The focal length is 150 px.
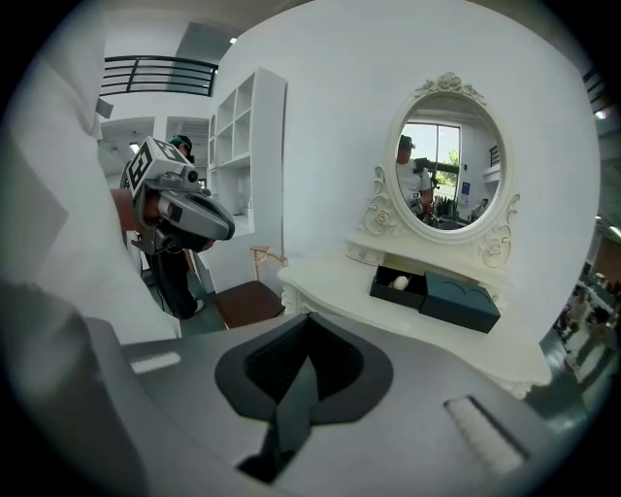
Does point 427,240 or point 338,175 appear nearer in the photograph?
point 427,240

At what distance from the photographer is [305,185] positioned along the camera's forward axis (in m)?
0.932

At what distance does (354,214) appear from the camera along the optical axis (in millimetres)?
757

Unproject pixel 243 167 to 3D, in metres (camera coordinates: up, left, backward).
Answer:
(0.801, 0.683, -1.311)

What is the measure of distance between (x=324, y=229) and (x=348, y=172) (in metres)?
0.369

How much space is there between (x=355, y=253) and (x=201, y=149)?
3.956 m

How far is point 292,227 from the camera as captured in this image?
1.115 m

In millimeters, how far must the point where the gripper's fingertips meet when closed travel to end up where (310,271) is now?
459

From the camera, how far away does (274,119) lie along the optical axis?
2.721 feet

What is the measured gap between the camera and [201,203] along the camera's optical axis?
18.3cm

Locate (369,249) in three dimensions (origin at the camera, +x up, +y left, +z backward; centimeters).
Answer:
(-1.6, -25.0, -59.8)

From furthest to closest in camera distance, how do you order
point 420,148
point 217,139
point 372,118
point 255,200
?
1. point 217,139
2. point 255,200
3. point 372,118
4. point 420,148

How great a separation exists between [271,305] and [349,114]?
117.2 cm

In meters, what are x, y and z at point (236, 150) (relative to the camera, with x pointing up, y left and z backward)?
(0.751, 0.583, -0.964)

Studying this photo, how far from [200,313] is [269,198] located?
4.310 feet

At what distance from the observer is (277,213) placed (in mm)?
1111

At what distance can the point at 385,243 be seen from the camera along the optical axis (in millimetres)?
606

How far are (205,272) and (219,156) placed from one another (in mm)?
1207

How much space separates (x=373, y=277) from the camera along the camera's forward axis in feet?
1.738

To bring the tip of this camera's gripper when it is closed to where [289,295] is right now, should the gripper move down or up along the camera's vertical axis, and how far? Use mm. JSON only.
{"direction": "down", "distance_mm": 141}

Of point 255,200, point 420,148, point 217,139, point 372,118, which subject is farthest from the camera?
point 217,139

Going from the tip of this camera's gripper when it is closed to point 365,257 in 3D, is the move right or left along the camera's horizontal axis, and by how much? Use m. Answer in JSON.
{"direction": "right", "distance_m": 0.245}

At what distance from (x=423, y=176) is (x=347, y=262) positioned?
1.662ft

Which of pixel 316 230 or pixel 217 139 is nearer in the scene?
pixel 316 230

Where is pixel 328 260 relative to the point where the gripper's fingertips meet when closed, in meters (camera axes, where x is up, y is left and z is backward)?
(-0.010, -0.087, -0.535)

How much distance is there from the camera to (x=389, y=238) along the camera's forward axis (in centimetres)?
63.1

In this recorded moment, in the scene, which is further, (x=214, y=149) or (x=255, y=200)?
(x=214, y=149)
